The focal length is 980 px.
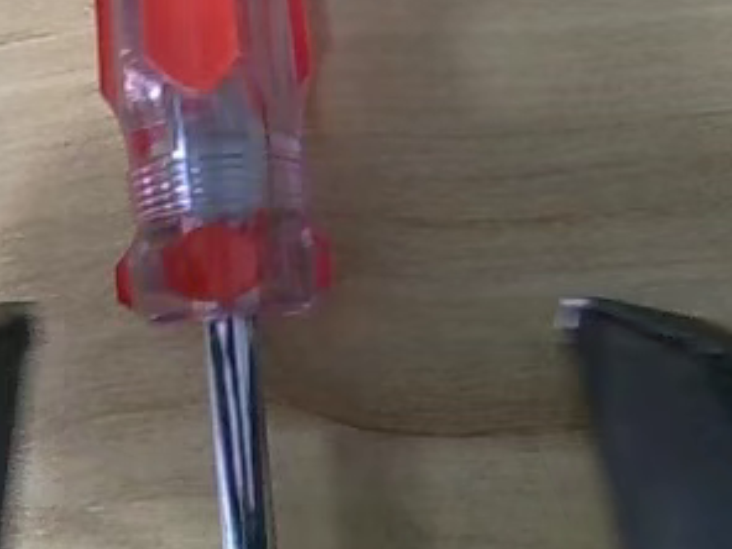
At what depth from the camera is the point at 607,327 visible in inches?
4.12

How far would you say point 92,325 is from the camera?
11.2 centimetres

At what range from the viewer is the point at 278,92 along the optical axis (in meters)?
0.107

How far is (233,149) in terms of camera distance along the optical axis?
10.3cm

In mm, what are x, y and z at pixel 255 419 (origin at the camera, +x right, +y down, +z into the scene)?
(-12, 16, 108)

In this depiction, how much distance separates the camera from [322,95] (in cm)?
11.5

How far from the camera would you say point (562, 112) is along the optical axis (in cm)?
11.4

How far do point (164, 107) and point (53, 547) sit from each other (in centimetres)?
5.2

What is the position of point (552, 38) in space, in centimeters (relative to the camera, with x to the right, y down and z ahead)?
(2.1, -2.7, 11.5)

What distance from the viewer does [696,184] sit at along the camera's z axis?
0.113 meters

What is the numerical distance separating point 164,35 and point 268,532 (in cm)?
5.6

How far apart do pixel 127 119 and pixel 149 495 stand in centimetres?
4.3

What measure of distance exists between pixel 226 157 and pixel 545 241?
0.121ft

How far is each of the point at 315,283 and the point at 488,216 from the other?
0.022m

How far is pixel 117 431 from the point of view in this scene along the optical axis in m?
0.110

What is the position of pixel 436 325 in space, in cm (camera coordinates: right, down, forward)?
(0.8, 0.6, 11.2)

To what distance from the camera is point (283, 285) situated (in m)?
0.103

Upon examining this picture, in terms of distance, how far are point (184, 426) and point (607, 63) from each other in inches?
2.50
